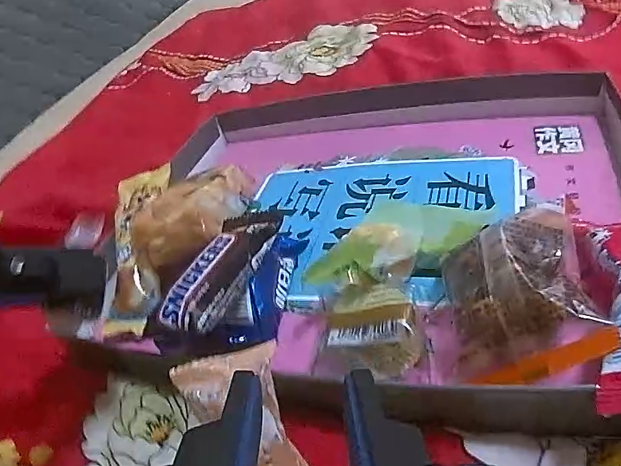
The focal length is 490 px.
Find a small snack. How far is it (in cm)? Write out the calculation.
Pixel: (219, 274)
Opposite edges: (198, 253), (244, 289)
Span in the image = sqrt((244 - 198)^2 + (289 - 253)^2) = 58 px
Actual span: about 2.7 cm
Depth = focal length * actual span / span in the image = 490 * 2.7 / 58 = 22.8 cm
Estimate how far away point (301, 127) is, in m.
0.364
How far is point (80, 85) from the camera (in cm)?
77.9
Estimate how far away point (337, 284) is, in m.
0.213
